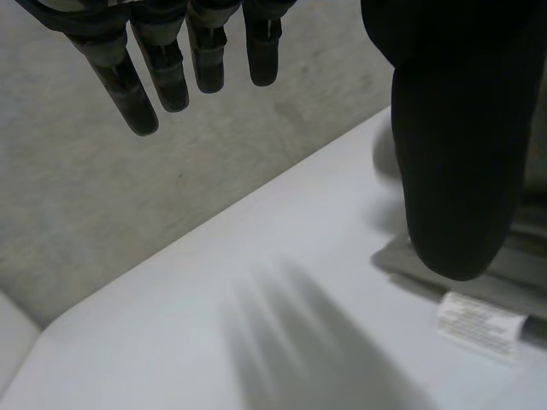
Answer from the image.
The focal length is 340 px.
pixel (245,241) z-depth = 0.530 metres
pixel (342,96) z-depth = 0.680 metres
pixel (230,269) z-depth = 0.487 metres
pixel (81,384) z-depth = 0.421 metres
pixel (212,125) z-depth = 0.616 metres
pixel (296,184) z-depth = 0.607 metres
